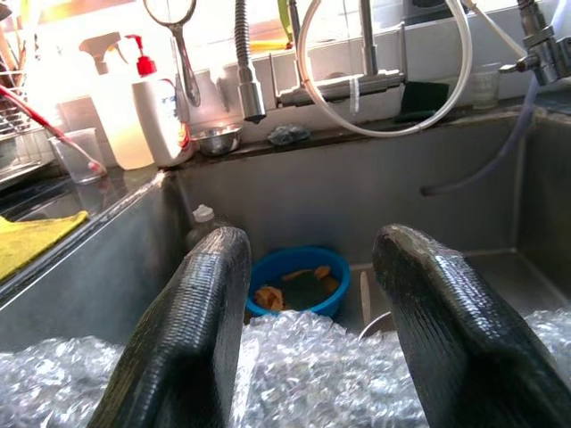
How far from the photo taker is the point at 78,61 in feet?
1.92

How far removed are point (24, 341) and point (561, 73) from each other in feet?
1.75

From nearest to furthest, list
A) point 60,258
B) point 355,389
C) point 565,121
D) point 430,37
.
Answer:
point 355,389, point 60,258, point 565,121, point 430,37

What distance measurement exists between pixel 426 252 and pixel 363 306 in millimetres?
445

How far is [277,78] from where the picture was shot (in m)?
0.55

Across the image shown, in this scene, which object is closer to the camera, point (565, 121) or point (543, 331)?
point (543, 331)

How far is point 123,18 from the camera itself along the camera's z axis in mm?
563

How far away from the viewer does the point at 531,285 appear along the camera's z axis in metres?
0.49

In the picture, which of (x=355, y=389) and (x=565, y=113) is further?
(x=565, y=113)

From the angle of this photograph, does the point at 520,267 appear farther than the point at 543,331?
Yes

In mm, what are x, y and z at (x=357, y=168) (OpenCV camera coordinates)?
(104, -66, 539)

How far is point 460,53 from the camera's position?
0.51 m

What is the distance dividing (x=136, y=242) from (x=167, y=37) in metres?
0.33

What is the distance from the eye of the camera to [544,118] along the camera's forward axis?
1.469 ft

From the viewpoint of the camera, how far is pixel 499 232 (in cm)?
55.4

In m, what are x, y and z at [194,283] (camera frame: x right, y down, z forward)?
(-0.018, 0.013, 0.066)

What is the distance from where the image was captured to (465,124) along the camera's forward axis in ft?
1.63

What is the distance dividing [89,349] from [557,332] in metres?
0.21

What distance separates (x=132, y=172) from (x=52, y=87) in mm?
219

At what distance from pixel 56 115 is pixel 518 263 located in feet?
2.62

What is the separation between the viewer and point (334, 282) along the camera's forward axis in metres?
0.55

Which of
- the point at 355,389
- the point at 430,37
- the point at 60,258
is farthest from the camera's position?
the point at 430,37

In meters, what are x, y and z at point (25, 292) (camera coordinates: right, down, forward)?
(-0.213, 0.065, 0.283)
